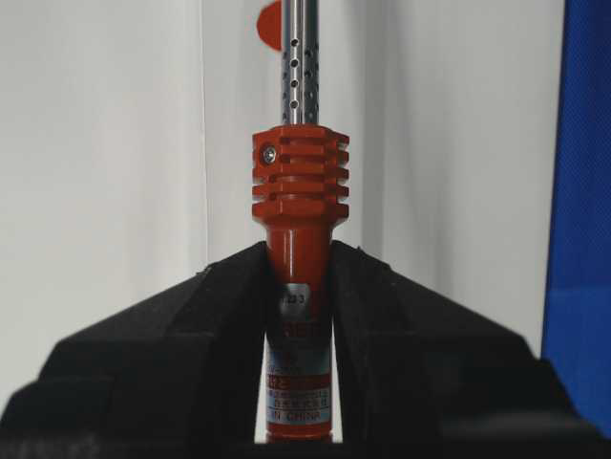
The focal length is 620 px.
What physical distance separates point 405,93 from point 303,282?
0.115 m

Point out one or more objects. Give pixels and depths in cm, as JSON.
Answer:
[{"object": "soldering iron", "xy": [297, 190], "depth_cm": 14.5}]

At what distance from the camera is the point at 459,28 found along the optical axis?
234mm

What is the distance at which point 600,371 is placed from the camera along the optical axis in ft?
0.917

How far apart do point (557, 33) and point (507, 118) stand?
3.7 cm

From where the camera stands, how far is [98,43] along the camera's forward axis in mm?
212

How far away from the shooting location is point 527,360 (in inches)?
3.00

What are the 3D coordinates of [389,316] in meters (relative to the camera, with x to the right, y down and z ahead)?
(0.013, 0.012, 0.094)

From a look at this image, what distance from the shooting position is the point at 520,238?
25.6 centimetres

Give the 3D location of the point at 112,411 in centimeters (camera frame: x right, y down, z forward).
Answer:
(-2.1, 1.9, 6.8)

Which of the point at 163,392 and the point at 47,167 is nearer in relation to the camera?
the point at 163,392

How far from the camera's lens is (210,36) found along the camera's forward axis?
0.706 feet

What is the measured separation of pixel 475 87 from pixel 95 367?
0.665 ft

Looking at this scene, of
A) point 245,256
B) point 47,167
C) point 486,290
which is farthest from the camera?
point 486,290

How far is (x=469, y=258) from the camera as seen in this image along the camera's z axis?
9.95 inches

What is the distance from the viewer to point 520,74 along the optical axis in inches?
9.54

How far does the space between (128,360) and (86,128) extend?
160 mm

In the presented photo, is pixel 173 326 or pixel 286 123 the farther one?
pixel 286 123
